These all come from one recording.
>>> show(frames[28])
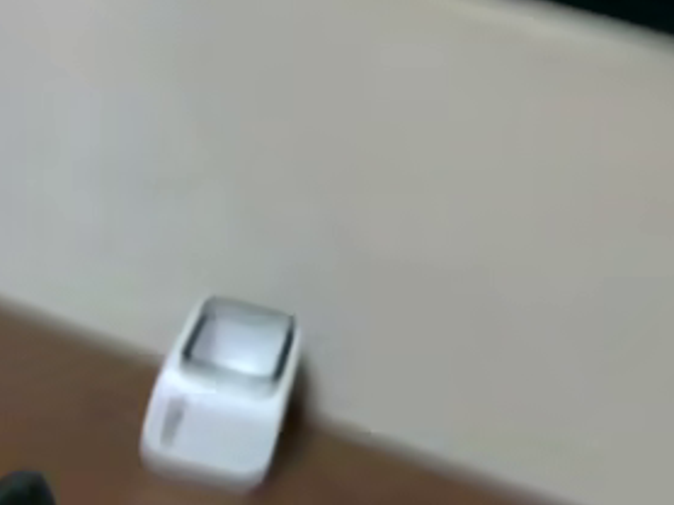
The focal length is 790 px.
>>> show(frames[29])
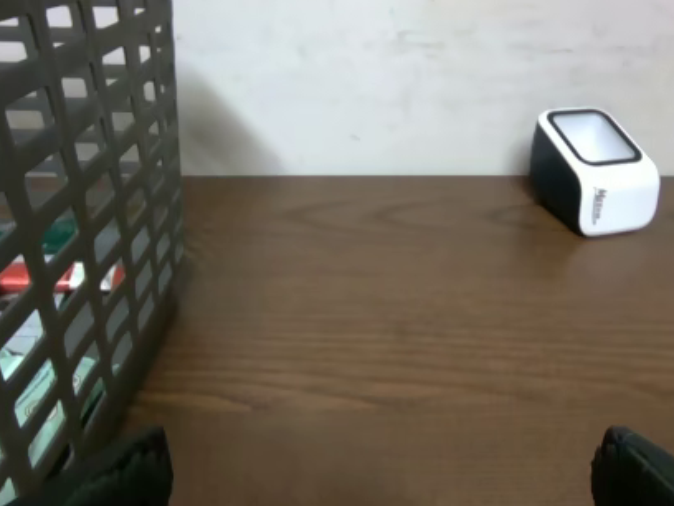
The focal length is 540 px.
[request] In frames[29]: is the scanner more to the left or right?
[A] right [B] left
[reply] A
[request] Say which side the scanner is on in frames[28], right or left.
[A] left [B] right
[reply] A
